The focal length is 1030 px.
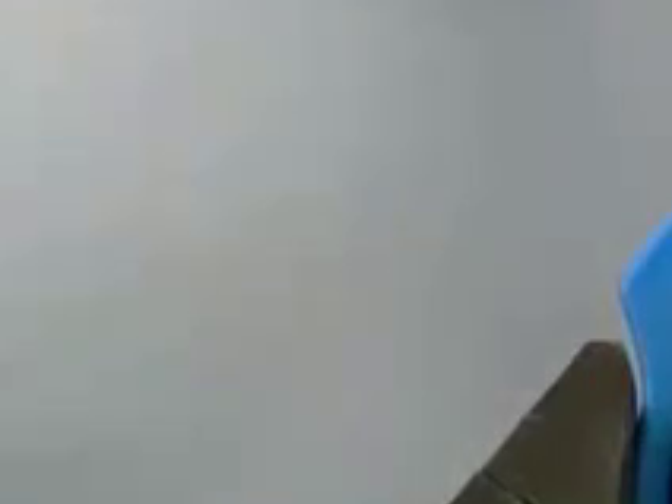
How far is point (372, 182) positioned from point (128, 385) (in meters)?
0.124

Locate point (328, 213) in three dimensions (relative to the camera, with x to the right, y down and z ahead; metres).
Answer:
(-0.001, -0.015, 0.423)

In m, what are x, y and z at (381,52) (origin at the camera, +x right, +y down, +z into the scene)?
(0.023, -0.094, 0.489)

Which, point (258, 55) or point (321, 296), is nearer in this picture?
point (321, 296)

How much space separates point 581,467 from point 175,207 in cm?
37.2

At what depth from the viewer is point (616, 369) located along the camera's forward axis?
0.096 metres

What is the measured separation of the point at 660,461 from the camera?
0.086m

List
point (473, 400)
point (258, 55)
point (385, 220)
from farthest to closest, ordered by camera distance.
point (258, 55) > point (385, 220) > point (473, 400)

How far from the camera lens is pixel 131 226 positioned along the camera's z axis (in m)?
0.431

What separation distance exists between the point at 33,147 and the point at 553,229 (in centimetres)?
22.5

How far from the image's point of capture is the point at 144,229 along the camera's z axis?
0.429 m

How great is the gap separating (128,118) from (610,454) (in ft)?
1.381

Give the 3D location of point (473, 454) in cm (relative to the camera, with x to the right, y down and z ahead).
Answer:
(4.6, 6.7, 34.2)

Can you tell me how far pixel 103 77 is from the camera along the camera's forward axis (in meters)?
0.497

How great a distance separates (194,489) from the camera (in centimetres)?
35.0

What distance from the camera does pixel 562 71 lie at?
1.522 feet

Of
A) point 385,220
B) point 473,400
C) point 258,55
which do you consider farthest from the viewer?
point 258,55

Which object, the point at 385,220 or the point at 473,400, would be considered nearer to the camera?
the point at 473,400

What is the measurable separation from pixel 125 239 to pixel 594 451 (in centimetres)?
36.5

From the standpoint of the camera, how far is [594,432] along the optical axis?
0.081m

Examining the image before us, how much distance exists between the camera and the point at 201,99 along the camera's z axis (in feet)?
1.573

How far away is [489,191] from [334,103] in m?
0.089
